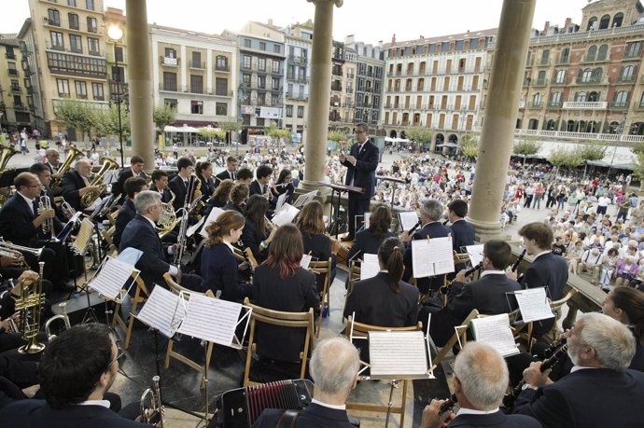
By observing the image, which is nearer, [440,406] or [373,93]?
[440,406]

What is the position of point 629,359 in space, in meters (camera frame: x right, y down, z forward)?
(1.71, 0.81, 2.06)

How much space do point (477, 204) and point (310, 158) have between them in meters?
3.73

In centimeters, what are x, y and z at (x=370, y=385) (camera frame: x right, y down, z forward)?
(47, 167, 361)

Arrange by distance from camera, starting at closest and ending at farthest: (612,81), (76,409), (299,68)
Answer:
1. (76,409)
2. (612,81)
3. (299,68)

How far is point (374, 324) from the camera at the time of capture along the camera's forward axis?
329cm

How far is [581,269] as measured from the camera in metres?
12.2

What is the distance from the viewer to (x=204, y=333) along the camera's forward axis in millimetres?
2578

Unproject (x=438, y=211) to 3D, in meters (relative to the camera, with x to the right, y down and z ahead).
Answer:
(1.48, -0.04, 4.71)

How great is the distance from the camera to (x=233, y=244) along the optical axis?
476cm

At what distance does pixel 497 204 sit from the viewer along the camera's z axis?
19.7 ft

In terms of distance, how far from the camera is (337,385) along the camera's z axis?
1.78m

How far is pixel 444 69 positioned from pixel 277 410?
59401 millimetres

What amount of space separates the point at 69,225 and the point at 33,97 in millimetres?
52009

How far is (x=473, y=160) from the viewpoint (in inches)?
1804

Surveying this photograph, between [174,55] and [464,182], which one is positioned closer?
[464,182]

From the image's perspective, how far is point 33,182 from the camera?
4766 millimetres

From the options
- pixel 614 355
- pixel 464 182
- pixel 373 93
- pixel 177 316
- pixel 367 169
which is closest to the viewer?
pixel 614 355

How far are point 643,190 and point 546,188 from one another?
8234 mm

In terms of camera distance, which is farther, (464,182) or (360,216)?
(464,182)

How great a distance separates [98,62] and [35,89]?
28.6 feet

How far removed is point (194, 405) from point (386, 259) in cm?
210

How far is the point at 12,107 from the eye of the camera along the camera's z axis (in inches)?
1784
